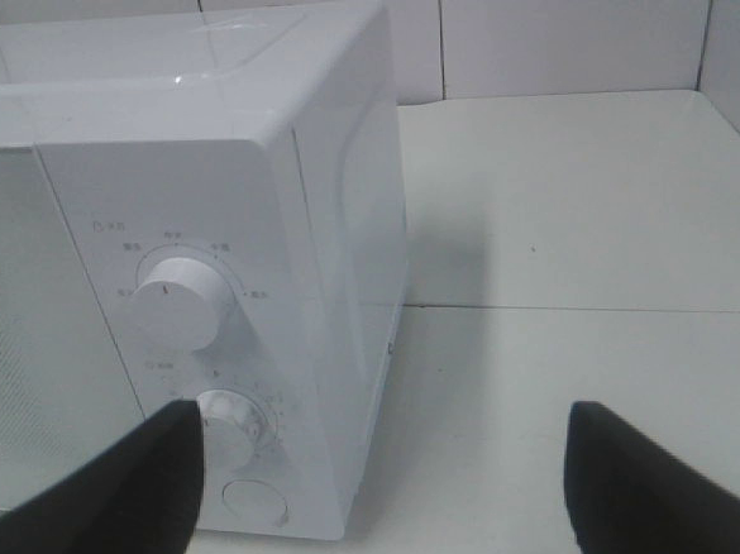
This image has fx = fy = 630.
Estimate the straight-line distance from the gripper tips to the round button at pixel <181, 304>. In millimeters, please.
158 mm in a straight line.
quick check: the microwave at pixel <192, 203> left or right of the tool tip
It's left for the microwave.
How far forward along the tool axis does the microwave sit relative to the gripper's fingertips, in millimeters?
Around 141 mm to go.
Robot, how far up or down in your own frame do you need to shift to line up with the microwave, in millimeters?
Approximately 12 mm up.
